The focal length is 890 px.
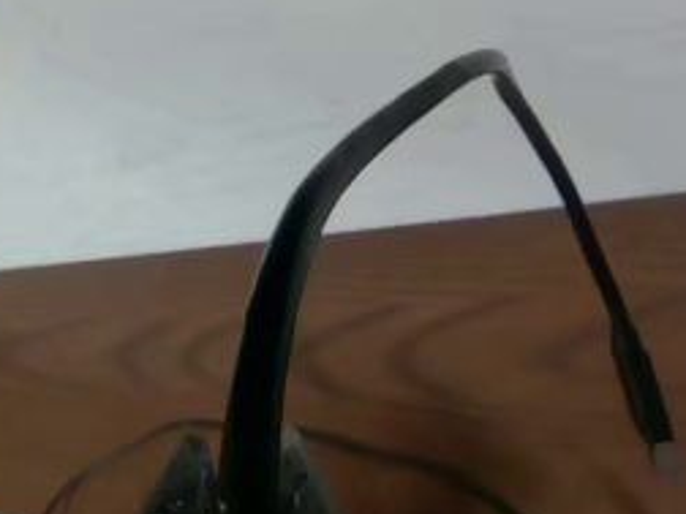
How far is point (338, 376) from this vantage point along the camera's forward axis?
0.664 meters

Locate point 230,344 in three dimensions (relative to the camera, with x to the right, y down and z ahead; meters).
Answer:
(-0.096, 0.072, 0.737)

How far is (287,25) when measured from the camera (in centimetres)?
49.2

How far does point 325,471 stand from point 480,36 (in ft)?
1.060

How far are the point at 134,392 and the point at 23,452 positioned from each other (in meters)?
0.143

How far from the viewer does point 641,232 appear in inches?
23.21

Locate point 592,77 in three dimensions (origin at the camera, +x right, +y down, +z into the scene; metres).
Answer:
(0.131, -0.097, 0.492)

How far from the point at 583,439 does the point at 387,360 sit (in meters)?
0.149

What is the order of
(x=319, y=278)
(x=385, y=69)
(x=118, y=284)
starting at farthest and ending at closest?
(x=118, y=284)
(x=319, y=278)
(x=385, y=69)

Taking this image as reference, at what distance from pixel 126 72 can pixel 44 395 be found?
40.5 cm

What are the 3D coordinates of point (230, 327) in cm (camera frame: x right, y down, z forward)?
(-9.7, 5.9, 74.7)

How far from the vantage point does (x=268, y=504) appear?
76mm

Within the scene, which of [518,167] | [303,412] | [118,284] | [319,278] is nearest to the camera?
[518,167]

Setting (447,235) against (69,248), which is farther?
(69,248)

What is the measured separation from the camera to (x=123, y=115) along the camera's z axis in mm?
612

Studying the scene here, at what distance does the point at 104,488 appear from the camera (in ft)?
2.432

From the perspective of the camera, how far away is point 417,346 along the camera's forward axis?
640mm

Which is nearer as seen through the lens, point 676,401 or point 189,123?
point 676,401

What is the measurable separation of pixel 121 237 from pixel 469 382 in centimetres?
37.7

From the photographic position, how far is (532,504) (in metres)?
0.551

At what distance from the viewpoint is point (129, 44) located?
0.533 metres

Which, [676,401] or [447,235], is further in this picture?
[447,235]

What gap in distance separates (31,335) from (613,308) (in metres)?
0.589
